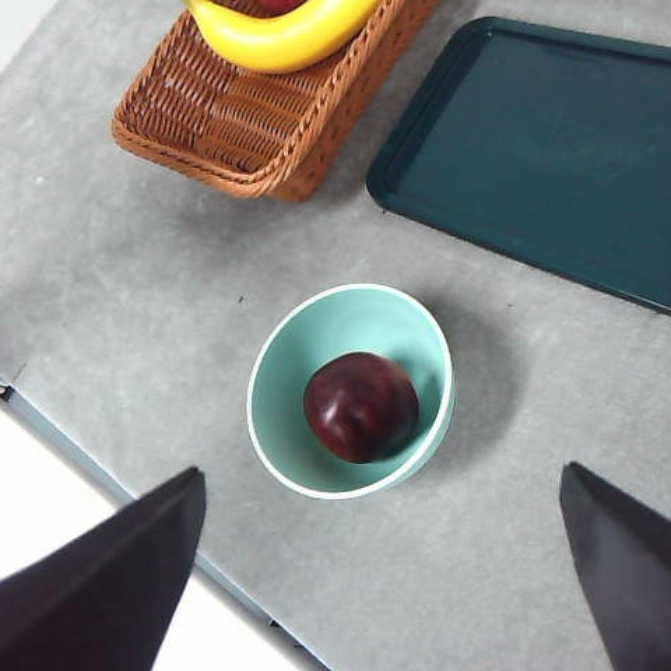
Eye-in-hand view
| dist the plum at x=361, y=399 to the teal bowl at x=351, y=318 (centimetres) | 7 |
| the plum at x=361, y=399 span across (centimetres) | 6 |
| camera range to the teal bowl (centimetres) | 38 |
